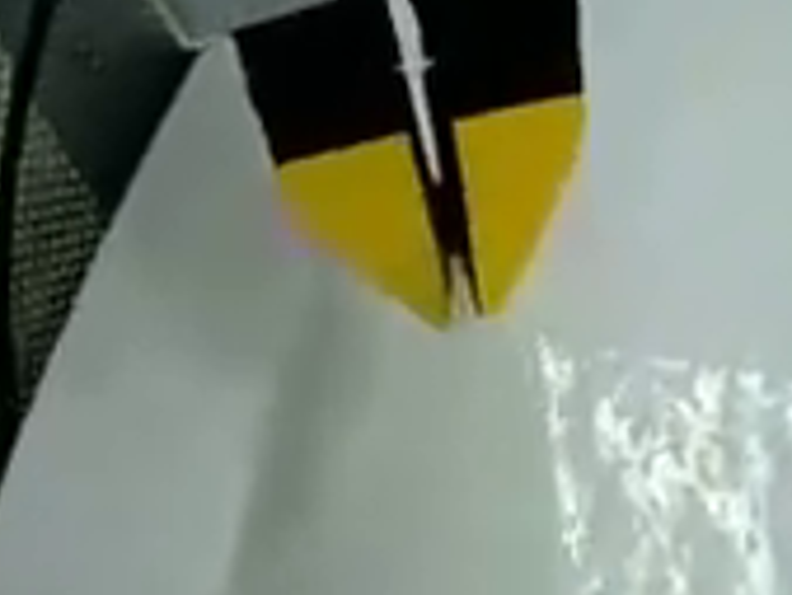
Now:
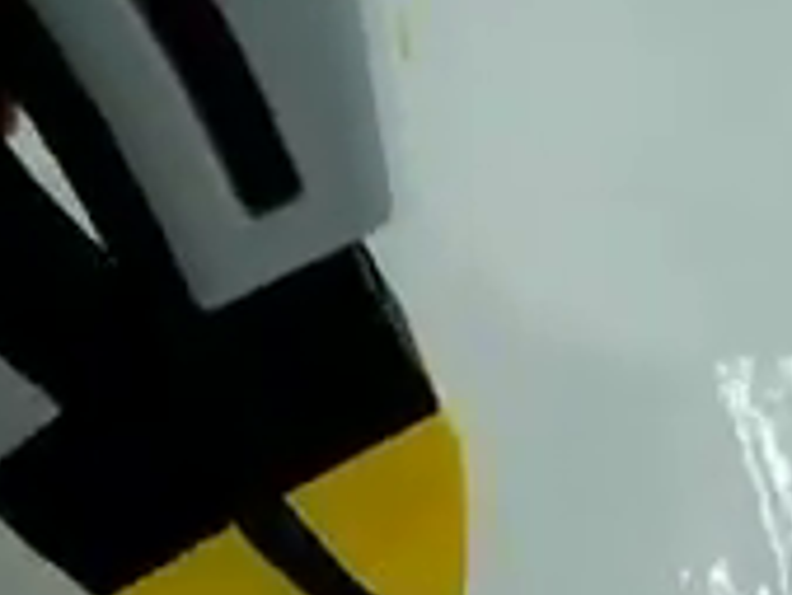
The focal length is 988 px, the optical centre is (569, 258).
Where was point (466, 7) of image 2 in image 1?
[729, 15]
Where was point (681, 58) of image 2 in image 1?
out of view
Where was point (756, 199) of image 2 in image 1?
out of view
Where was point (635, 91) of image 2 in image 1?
out of view
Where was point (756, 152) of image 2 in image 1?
out of view
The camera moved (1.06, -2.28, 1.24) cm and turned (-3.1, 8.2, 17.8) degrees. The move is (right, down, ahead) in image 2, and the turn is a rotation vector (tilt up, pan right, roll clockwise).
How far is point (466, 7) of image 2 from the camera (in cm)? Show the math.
Same point in image 1: (729, 15)
Lens distortion: too large to triangulate
Depth by eye: about 29.3 cm
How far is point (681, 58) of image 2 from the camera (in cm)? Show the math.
Same point in image 1: out of view, so can't triangulate
Depth by eye: about 31.1 cm
